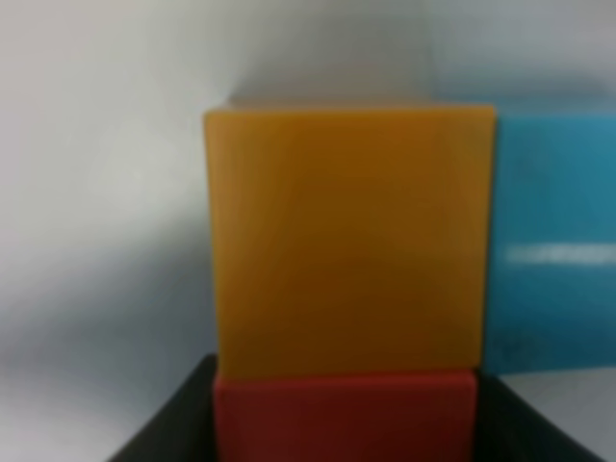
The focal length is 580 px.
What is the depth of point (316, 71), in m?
0.11
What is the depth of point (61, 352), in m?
0.12
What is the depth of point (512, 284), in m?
0.10
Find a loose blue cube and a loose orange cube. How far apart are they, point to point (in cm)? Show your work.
Loose blue cube: pixel (552, 241), depth ≈ 9.6 cm
Loose orange cube: pixel (346, 241), depth ≈ 9.0 cm
Offset in the image plane ≈ 3.4 cm
Depth offset = 9.6 − 9.0 = 0.6 cm
Straight-line distance = √(offset in the image plane² + depth offset²) = √(3.4² + 0.6²) = 3.5 cm
